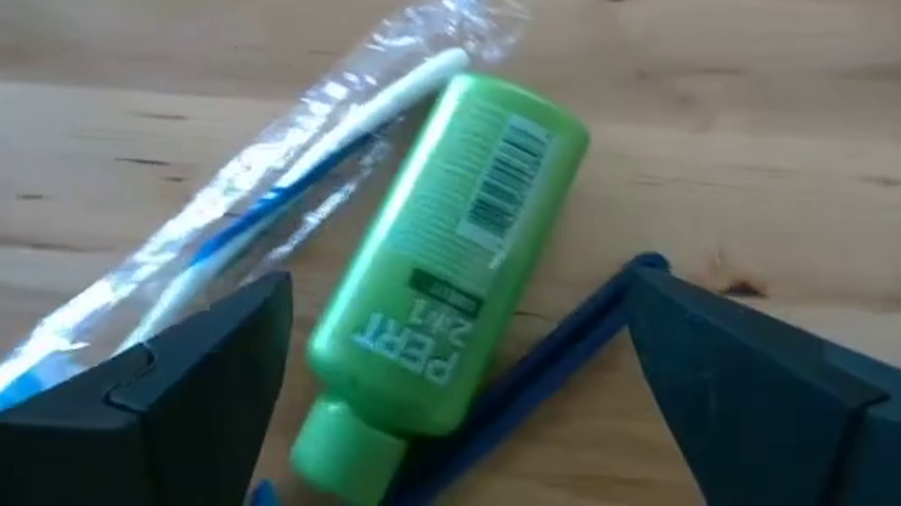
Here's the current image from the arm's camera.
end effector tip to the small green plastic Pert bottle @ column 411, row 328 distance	2 cm
